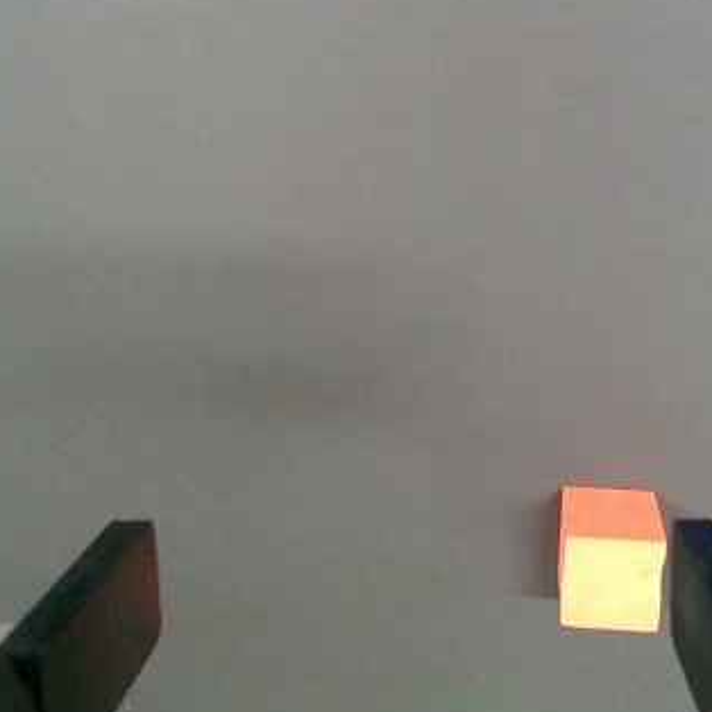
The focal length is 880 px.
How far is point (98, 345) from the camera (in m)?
0.59
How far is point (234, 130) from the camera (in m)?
0.55
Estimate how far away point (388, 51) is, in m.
0.53
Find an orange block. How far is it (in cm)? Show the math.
Location: (613, 531)
Edge pixels: (608, 630), (615, 489)
Size in pixels = sqrt((615 - 608)^2 + (630 - 489)^2) = 141 px
Physical size: about 8.5 cm
Depth = focal length * physical size / size in pixels = 880 * 8.5 / 141 = 53.0 cm
